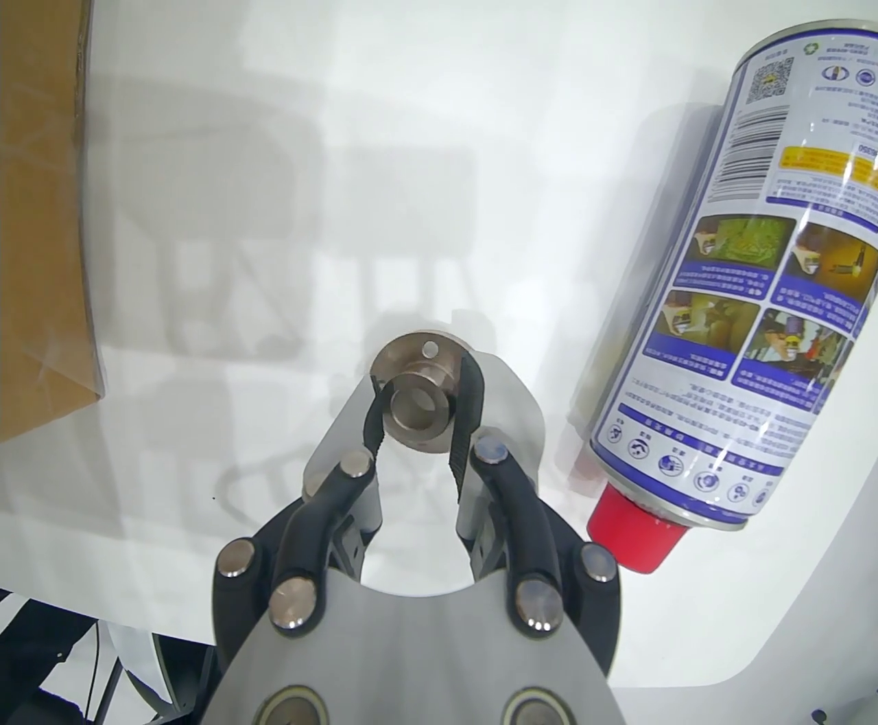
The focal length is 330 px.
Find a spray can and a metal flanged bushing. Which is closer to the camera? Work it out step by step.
Spray can: pixel (760, 303), depth ≈ 10.1 cm
Metal flanged bushing: pixel (422, 363), depth ≈ 12.5 cm
Comparison: 10.1 < 12.5
Closer: spray can
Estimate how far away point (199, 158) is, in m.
0.14
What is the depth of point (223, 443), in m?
0.17
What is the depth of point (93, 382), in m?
0.16
